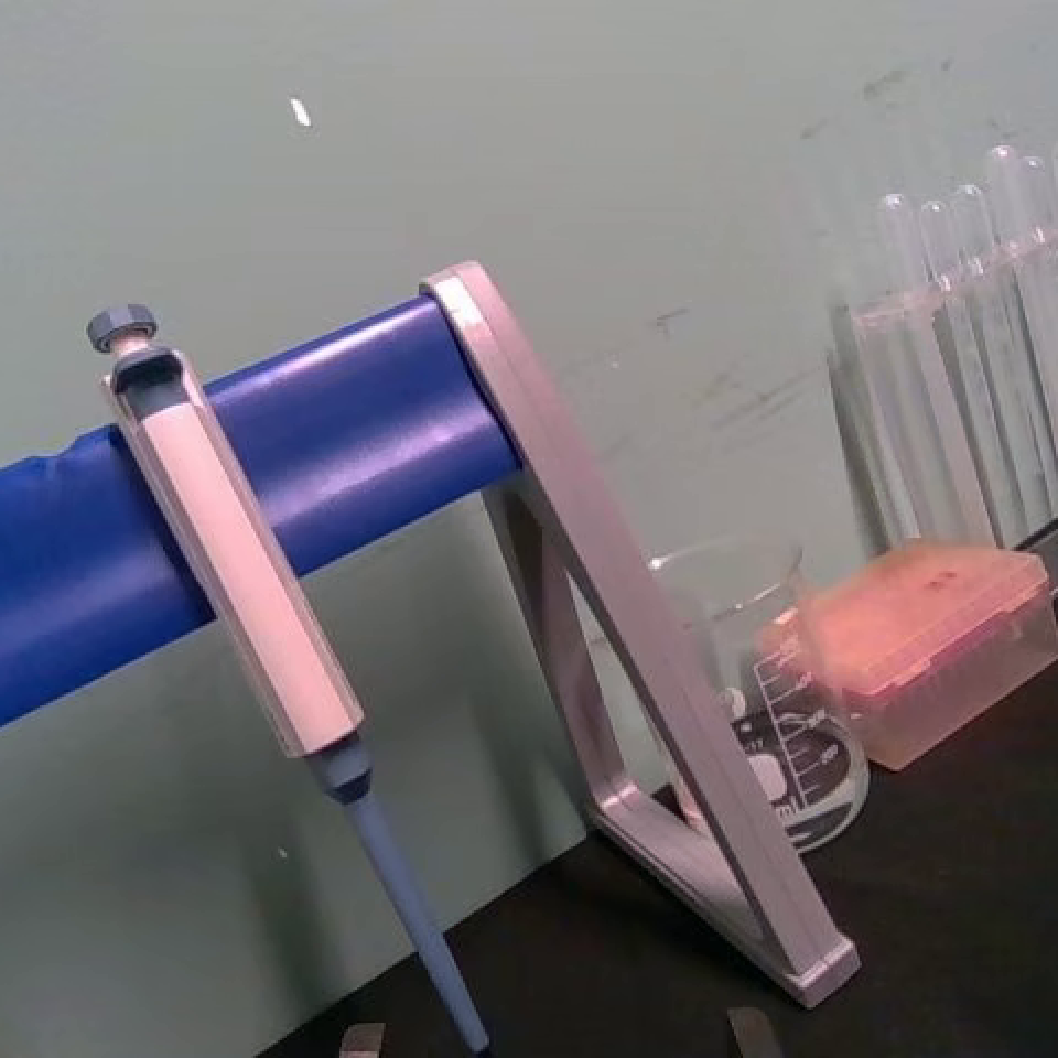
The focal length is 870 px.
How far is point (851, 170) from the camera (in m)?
0.580
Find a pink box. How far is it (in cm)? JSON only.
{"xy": [937, 629], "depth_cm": 49.0}
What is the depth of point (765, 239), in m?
0.560
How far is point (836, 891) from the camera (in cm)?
41.7
